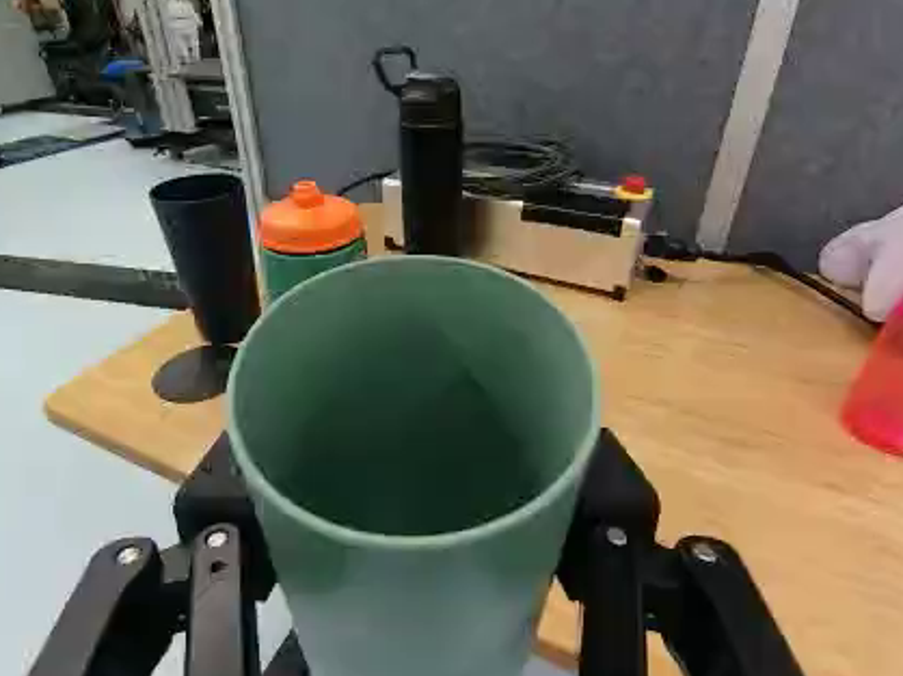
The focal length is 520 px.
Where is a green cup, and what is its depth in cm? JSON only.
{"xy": [411, 625], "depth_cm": 9.1}
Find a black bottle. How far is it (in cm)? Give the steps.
Location: (430, 160)
Opposite edges: (400, 163), (463, 163)
Apparent span = 463 - 400 = 63 px
Real span: about 6.8 cm
Depth = focal length * real span / apparent span = 520 * 6.8 / 63 = 56.1 cm
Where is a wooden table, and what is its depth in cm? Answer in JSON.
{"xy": [748, 487], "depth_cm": 38.7}
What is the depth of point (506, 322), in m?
0.126
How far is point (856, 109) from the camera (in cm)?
60.5
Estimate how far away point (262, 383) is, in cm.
11.6
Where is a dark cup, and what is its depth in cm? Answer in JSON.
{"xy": [212, 258], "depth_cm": 46.9}
